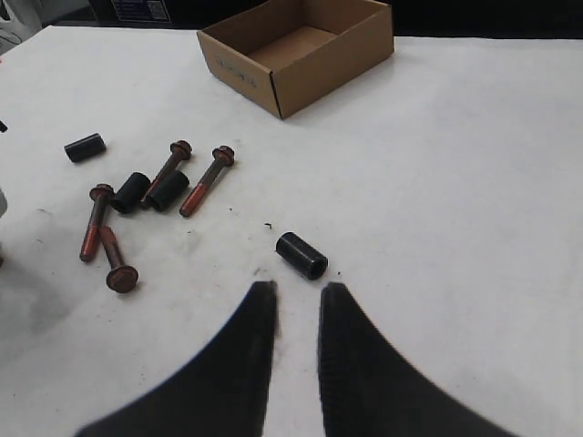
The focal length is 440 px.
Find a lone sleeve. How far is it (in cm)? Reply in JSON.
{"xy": [302, 255], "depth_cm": 28.3}
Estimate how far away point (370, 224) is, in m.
0.311
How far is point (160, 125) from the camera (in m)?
0.465
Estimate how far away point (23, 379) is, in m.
0.275
